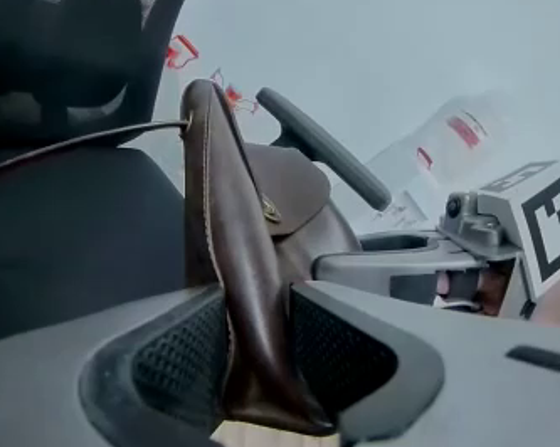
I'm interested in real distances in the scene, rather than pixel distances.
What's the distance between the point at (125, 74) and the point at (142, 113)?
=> It's about 87 millimetres.
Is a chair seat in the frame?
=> yes
